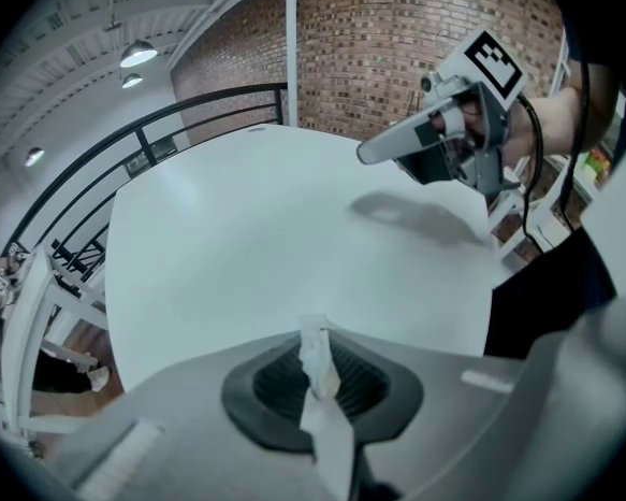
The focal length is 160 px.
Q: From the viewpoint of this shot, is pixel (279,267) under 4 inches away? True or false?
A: false
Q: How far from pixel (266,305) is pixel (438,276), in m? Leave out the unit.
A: 0.169
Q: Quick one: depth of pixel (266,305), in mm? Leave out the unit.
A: 126
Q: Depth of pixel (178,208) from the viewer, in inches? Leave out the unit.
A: 8.2
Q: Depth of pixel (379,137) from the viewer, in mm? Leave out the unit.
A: 129
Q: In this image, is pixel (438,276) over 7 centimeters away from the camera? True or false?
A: true
